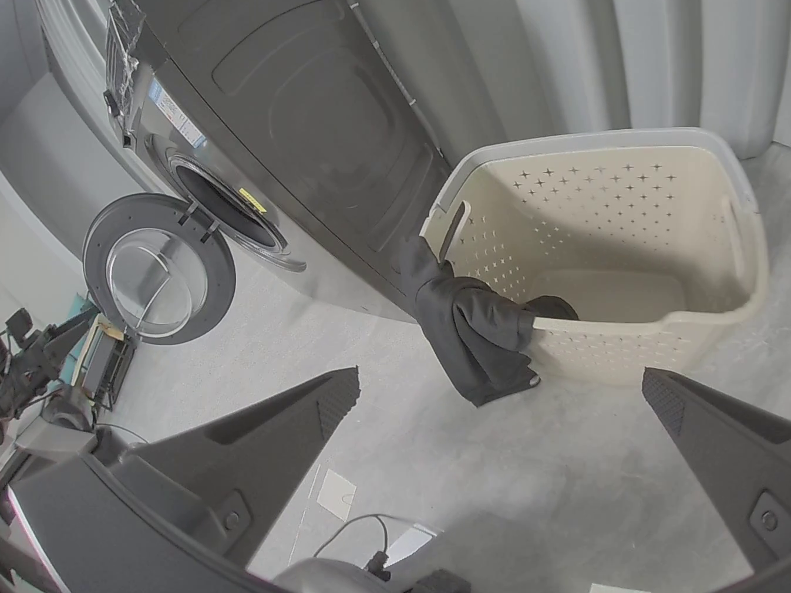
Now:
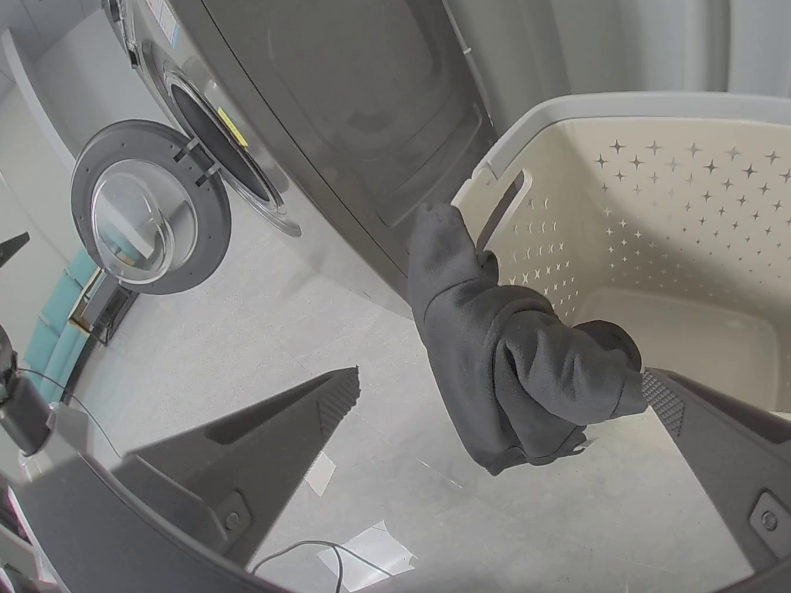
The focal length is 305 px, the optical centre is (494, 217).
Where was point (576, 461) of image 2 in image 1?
[542, 400]
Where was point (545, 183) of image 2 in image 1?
[481, 206]
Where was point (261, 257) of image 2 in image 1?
[255, 295]
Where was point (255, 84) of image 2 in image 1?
[269, 169]
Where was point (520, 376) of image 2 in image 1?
[468, 320]
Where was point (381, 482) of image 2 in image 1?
[402, 452]
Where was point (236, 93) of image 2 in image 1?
[258, 178]
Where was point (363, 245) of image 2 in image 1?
[360, 268]
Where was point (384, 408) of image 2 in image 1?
[394, 394]
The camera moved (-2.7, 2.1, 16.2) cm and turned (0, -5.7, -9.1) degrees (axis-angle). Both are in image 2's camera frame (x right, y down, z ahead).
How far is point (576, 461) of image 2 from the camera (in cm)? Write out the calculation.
In image 1: (542, 400)
Lens distortion: too large to triangulate
Depth ≈ 34.4 cm
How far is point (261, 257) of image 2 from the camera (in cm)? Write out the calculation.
In image 1: (255, 295)
Lens distortion: too large to triangulate
Depth ≈ 105.7 cm
